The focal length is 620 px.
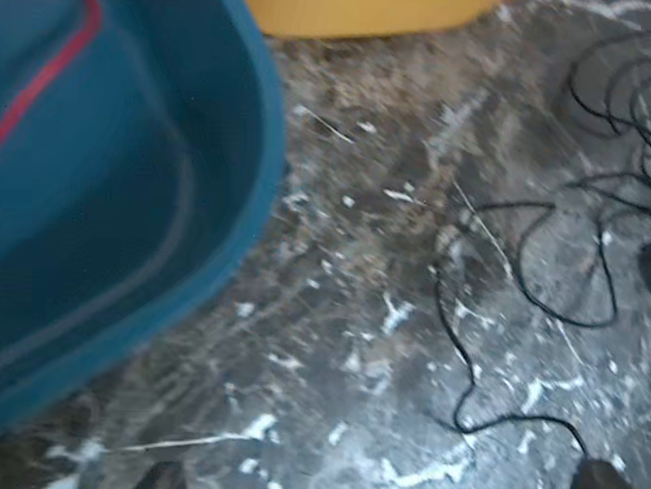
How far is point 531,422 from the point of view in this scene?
0.779ft

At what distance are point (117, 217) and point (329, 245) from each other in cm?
7.0

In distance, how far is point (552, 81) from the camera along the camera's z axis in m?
0.271

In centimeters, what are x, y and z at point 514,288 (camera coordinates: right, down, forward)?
(7.5, 1.5, 24.5)

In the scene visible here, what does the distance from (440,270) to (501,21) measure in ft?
0.373

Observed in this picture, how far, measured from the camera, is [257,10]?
0.203m

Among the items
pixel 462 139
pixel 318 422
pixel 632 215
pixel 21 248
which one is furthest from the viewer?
pixel 632 215

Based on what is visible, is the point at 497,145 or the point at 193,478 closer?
the point at 193,478

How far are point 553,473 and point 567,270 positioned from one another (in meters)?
0.072

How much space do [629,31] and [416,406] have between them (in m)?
0.206

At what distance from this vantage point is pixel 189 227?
201mm

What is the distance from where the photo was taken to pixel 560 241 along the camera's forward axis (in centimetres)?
25.6

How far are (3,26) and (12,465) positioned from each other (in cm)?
12.0

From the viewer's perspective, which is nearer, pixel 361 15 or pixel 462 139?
pixel 361 15

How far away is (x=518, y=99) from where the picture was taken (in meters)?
0.263

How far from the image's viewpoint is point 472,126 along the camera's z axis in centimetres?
25.2

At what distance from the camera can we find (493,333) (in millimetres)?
239

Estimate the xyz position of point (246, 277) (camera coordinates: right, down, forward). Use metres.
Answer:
(-0.025, 0.009, 0.214)

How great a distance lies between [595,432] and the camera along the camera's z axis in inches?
9.66

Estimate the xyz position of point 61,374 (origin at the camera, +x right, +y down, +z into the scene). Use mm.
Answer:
(-50, 22, 132)

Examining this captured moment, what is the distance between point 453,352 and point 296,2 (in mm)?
128

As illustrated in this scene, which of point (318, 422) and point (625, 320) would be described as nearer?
point (318, 422)

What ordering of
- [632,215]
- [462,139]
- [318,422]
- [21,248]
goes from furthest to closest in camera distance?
[632,215] → [462,139] → [318,422] → [21,248]
